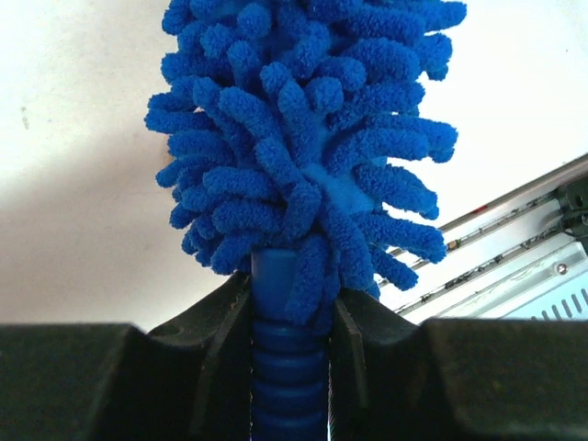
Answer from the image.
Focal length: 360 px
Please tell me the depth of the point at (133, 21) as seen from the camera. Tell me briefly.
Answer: Roughly 11.4 inches.
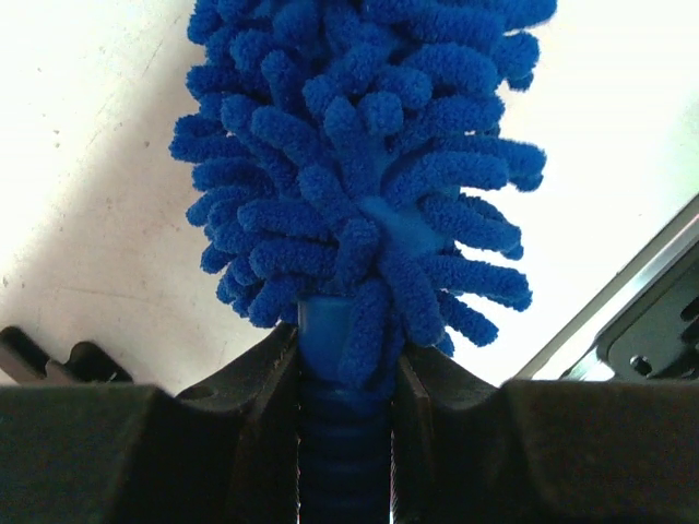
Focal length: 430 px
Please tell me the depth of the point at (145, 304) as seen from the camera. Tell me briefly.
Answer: Roughly 8.4 inches.
